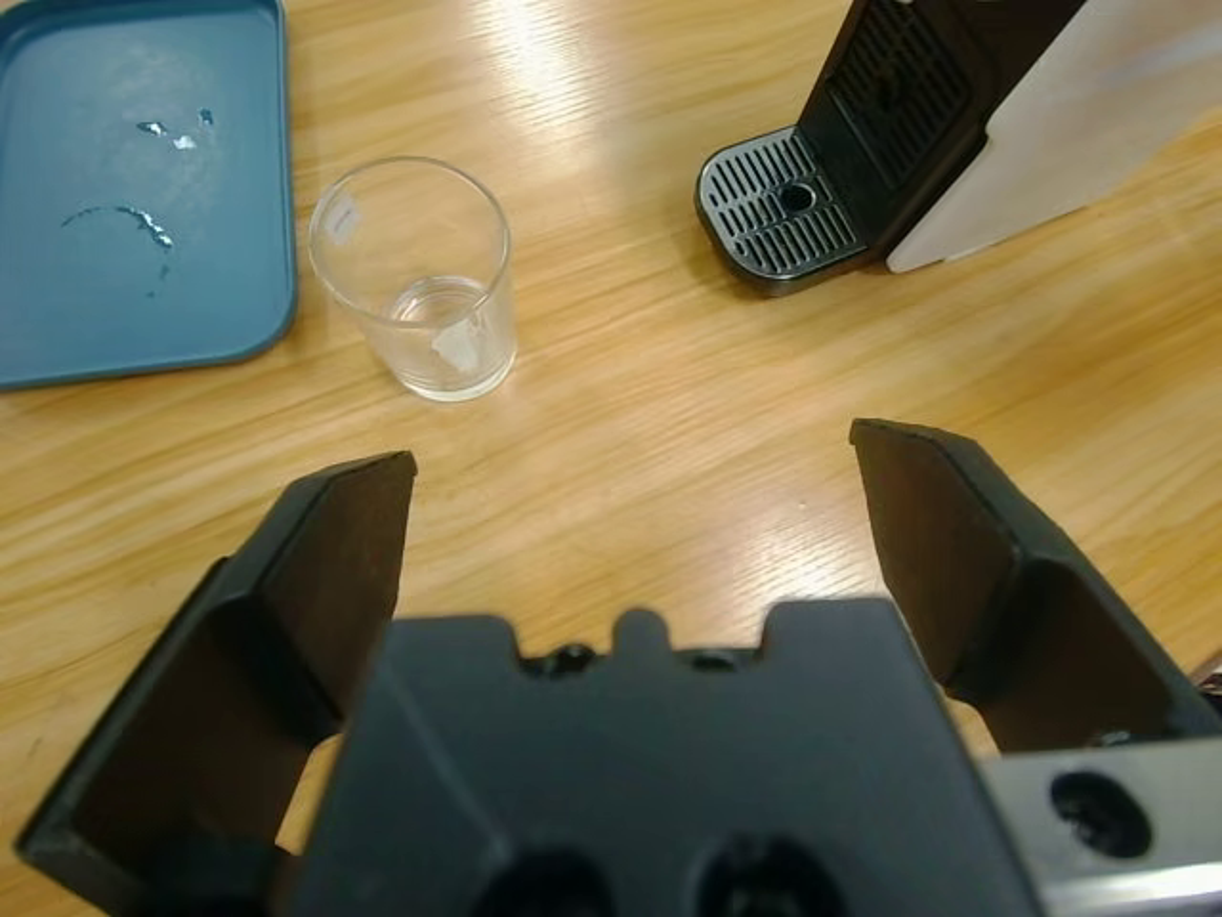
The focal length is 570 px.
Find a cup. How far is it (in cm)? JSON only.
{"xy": [409, 237], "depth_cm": 26.8}
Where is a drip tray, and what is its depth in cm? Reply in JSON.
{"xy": [774, 214], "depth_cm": 30.1}
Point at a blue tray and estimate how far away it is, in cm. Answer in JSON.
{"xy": [146, 190], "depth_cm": 28.5}
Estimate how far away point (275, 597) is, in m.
0.07
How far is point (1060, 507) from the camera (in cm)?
31.4
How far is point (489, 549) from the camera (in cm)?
27.2
